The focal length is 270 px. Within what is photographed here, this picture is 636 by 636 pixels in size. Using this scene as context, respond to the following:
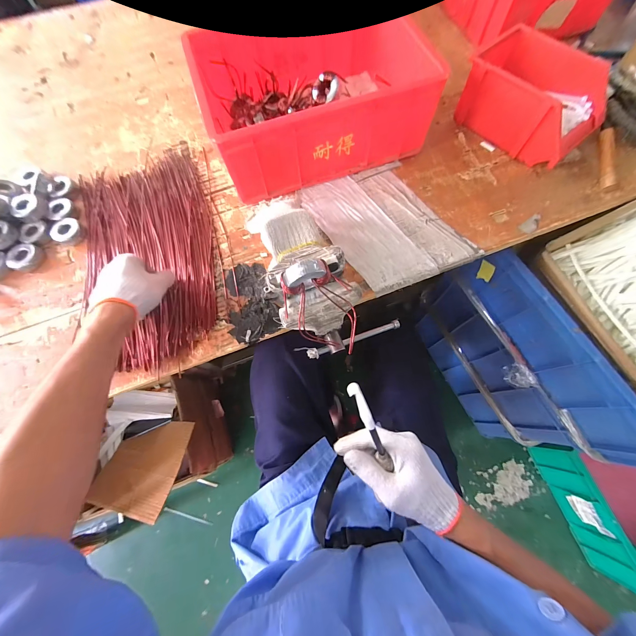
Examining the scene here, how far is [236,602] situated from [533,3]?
1.14 m

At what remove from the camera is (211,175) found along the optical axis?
0.58m

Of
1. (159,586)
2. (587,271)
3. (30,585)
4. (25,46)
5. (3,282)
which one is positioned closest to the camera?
(30,585)

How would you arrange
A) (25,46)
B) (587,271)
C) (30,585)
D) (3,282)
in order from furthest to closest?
(25,46) > (587,271) > (3,282) > (30,585)

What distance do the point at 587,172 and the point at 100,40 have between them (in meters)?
1.22

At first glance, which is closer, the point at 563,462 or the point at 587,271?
the point at 587,271

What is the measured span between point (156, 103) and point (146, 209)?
0.33 meters

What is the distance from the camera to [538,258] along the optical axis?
588 millimetres

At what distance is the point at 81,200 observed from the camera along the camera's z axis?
54.7cm

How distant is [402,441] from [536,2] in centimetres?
91.2

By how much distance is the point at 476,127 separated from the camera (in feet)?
1.90

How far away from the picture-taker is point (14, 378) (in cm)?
44.5

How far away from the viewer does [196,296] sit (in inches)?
18.77

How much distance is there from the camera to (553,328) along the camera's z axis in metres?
0.57

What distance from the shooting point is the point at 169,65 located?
693 millimetres

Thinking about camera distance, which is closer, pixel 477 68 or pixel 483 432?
pixel 477 68

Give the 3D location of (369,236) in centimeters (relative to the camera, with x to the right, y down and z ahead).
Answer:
(9.7, -15.2, 51.3)

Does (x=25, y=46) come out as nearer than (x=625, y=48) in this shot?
No

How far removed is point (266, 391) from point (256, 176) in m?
0.39

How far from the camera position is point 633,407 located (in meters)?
0.47

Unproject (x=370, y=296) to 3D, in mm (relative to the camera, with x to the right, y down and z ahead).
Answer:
(91, -38, 477)

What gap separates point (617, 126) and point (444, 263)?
483 millimetres

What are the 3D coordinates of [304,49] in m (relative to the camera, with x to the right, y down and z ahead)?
(-0.028, -0.566, 0.578)
